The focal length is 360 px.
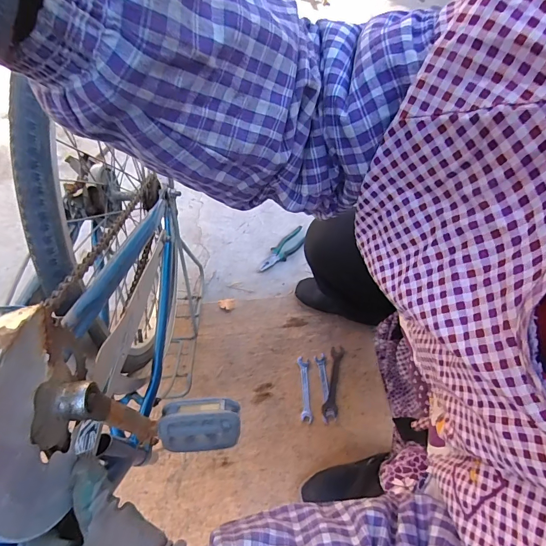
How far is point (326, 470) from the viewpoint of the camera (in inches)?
28.75

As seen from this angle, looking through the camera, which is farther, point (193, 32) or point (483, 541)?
point (483, 541)

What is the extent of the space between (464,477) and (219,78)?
0.306 m

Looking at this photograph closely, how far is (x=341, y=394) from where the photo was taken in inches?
32.67

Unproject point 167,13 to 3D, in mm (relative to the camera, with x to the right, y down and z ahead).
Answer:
(-41, -101, 138)

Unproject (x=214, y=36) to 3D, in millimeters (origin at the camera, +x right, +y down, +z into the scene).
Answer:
(-26, -105, 157)

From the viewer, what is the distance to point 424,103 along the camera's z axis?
0.184m

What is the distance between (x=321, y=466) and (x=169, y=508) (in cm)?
32.0

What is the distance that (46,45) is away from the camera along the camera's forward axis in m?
0.134

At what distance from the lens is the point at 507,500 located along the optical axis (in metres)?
0.217

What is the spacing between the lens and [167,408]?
1.382ft

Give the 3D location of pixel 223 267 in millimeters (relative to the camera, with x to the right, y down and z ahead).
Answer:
(-142, -18, 1032)

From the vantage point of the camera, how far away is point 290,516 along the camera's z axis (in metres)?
0.314

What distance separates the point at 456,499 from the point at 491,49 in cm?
28.3

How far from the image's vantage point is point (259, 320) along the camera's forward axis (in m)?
0.912

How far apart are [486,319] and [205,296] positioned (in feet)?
2.757

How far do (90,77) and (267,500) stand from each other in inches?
31.82

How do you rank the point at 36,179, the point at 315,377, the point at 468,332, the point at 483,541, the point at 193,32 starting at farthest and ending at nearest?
the point at 315,377 > the point at 36,179 > the point at 483,541 > the point at 468,332 > the point at 193,32

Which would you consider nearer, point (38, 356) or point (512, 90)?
point (512, 90)

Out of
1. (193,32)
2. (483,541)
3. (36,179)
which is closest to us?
(193,32)

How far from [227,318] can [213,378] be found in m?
0.150

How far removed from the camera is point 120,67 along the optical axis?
14.4 centimetres
